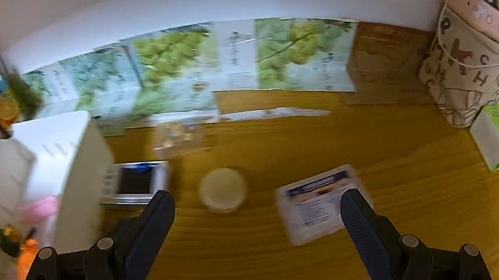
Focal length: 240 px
Measured across, the round white-lidded jar comes to 56 mm.
Looking through the camera, the wooden table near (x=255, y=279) is about 198 mm away.
The range from the camera to the flat white box is 215 mm.
Judging by eye, the round white-lidded jar is 250 mm from the camera.
